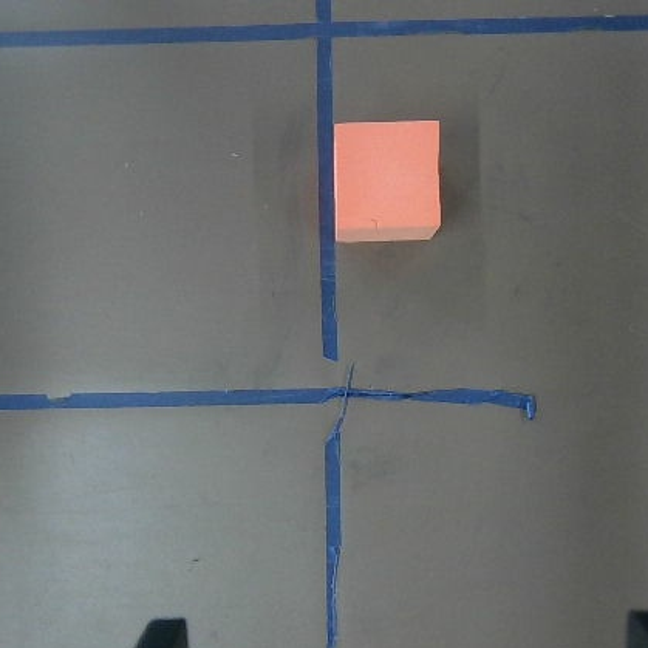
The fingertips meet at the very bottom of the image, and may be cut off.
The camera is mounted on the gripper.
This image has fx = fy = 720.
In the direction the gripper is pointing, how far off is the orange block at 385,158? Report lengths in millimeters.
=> 272 millimeters more.
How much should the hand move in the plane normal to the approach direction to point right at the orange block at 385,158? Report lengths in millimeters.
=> The gripper should go 7 millimeters right and 155 millimeters up.
